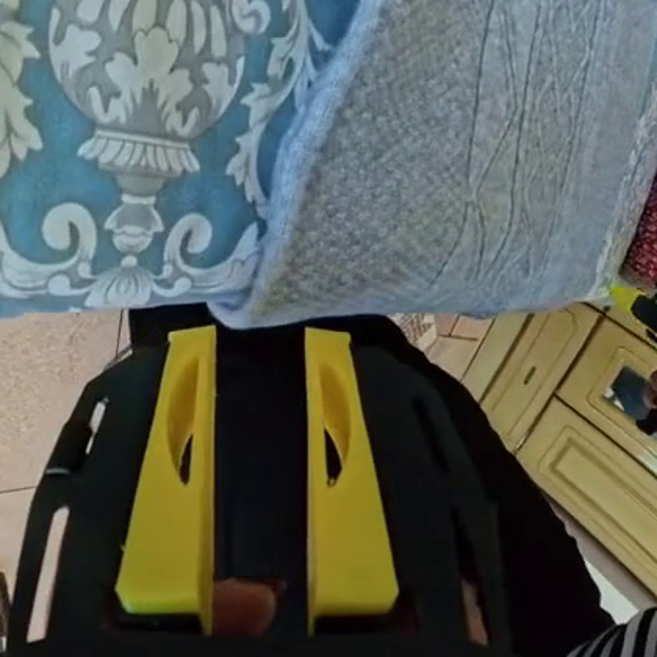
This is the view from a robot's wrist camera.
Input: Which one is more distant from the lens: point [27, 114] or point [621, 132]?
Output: point [621, 132]
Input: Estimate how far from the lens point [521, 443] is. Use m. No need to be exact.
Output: approx. 2.07 m
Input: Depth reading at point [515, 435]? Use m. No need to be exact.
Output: approx. 2.10 m
